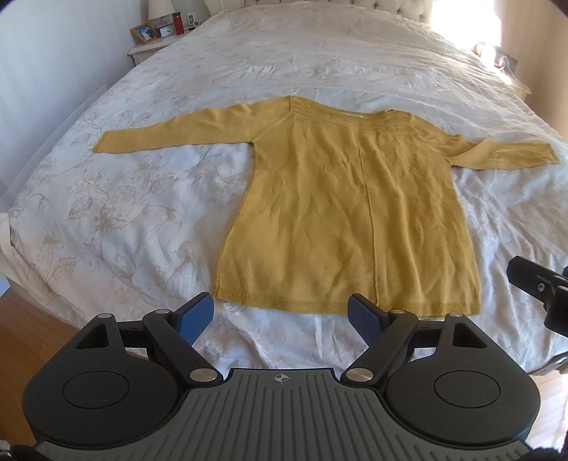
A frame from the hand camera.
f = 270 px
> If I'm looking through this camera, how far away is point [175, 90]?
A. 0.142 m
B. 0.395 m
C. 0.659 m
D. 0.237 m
C.
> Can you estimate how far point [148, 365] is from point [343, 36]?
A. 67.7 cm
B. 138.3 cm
B.
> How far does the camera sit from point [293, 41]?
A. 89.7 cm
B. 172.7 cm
A.
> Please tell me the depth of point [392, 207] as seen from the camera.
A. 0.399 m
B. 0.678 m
A.
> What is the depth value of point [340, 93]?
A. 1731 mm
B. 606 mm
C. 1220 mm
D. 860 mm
B.
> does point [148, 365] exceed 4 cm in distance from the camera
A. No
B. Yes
B.
